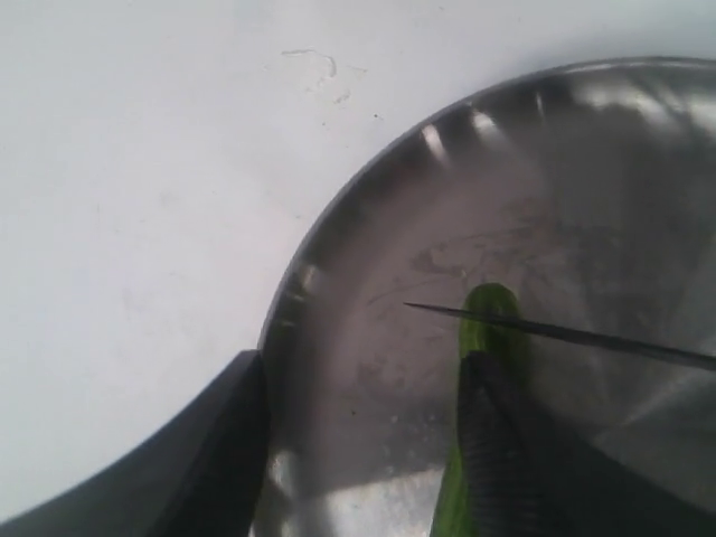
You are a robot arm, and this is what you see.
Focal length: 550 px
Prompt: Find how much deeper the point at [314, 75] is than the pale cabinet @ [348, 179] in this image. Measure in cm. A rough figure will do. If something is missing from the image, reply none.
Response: none

